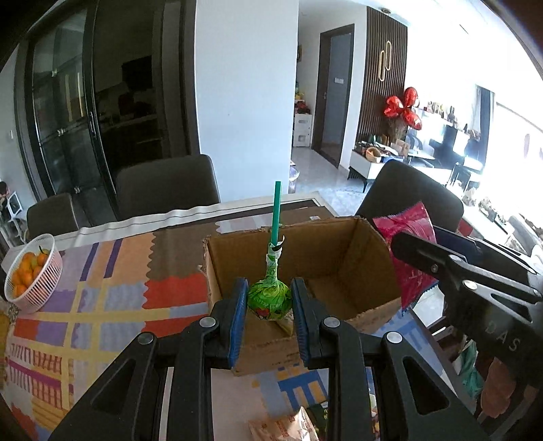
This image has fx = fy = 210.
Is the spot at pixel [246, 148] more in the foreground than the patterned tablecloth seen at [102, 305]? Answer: No
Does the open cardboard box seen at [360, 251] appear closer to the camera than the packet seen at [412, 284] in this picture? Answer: No
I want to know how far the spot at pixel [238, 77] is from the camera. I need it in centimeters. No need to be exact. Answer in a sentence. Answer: Along the camera's viewing axis, the spot at pixel [238, 77] is 95 centimeters out.
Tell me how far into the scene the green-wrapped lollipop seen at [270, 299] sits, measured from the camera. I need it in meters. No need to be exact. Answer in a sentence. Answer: In camera coordinates, the green-wrapped lollipop seen at [270, 299] has a depth of 0.11 meters.
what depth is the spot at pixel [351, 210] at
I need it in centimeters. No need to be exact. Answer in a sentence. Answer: The z-distance from the camera to the spot at pixel [351, 210] is 194 centimeters.
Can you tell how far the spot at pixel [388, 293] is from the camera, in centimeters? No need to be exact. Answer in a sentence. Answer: Along the camera's viewing axis, the spot at pixel [388, 293] is 25 centimeters out.
